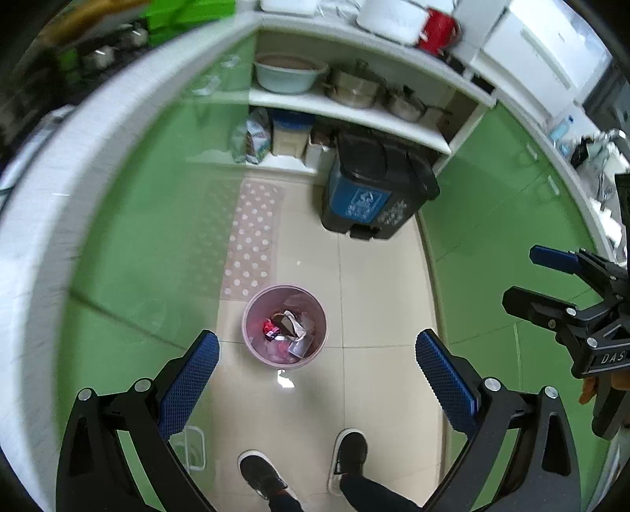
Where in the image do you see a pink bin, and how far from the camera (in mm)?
(252,322), 620 mm

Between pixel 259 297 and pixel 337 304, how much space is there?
40.8 cm

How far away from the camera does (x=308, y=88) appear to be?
78.3 cm

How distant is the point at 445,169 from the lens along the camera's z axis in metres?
0.976

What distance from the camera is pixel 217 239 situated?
67.7 centimetres

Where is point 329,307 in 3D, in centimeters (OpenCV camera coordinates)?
(4.6, 15.4, 92.2)

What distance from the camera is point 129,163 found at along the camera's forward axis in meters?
0.156

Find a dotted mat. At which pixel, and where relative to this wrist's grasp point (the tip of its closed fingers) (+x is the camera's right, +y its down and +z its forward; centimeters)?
[254, 236], offset (-26.0, -16.2, 84.3)

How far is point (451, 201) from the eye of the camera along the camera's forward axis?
94.5cm

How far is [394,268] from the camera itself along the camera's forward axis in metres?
1.070

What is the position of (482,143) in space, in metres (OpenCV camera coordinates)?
(0.663, -0.494, 0.714)

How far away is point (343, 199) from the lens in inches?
34.40

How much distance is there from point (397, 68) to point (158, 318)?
4.025ft

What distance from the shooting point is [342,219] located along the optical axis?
0.984 metres

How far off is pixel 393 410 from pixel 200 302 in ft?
2.602

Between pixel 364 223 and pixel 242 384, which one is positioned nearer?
pixel 242 384

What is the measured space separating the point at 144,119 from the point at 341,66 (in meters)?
0.990

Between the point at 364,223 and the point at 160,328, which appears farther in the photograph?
the point at 364,223

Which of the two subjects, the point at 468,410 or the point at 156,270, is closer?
the point at 468,410
